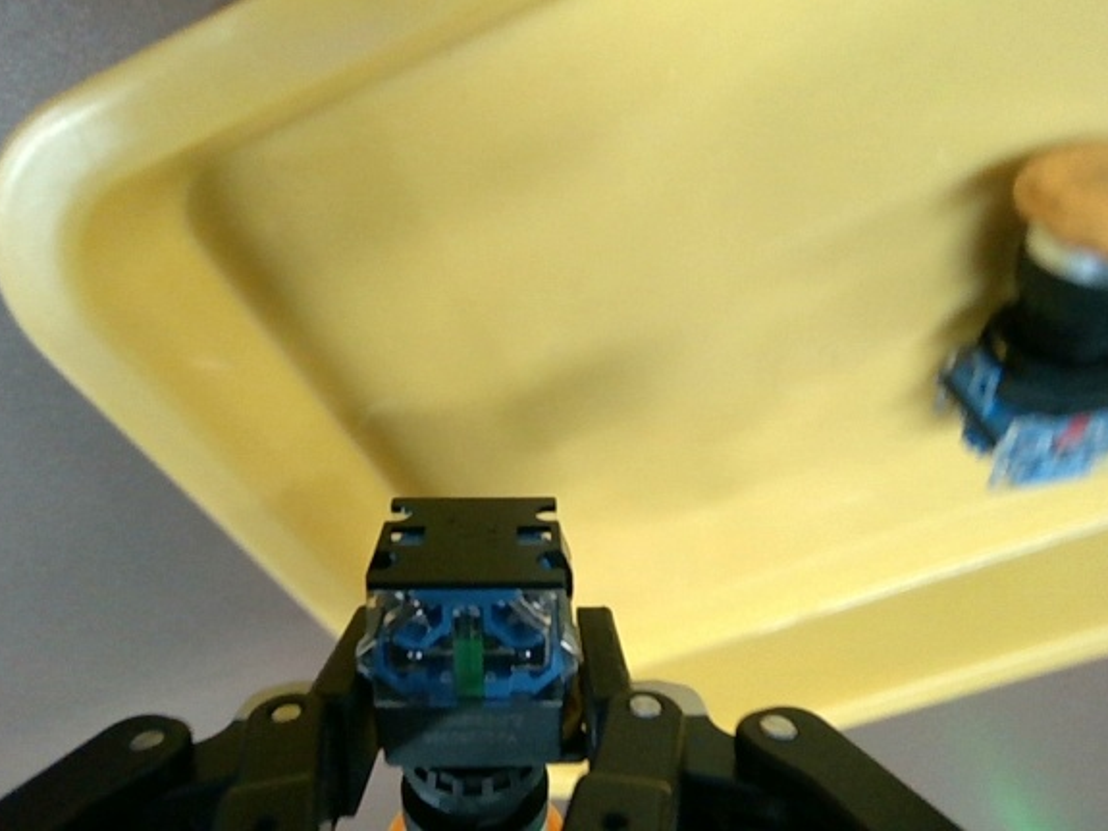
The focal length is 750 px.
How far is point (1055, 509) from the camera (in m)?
0.234
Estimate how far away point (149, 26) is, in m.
0.131
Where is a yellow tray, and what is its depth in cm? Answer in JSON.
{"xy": [584, 274], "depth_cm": 16.9}
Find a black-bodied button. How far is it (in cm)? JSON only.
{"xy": [471, 648], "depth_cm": 12.4}
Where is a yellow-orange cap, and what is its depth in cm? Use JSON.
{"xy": [1083, 197], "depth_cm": 15.1}
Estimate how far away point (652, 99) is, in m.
0.147
